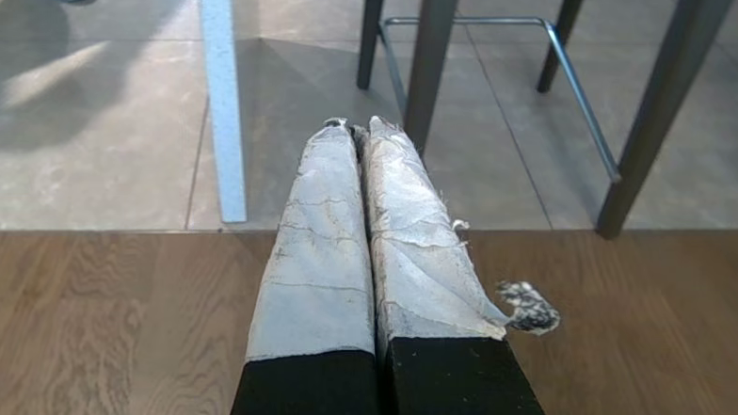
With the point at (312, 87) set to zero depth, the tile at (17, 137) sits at -20 cm.
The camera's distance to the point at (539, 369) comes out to 87 cm.
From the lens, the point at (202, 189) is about 104 cm away.
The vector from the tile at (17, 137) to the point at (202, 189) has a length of 39 cm.
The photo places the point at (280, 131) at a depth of 116 cm.
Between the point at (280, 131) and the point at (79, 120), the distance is 40 cm.
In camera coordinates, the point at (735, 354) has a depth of 92 cm.
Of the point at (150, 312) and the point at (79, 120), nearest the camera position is the point at (150, 312).
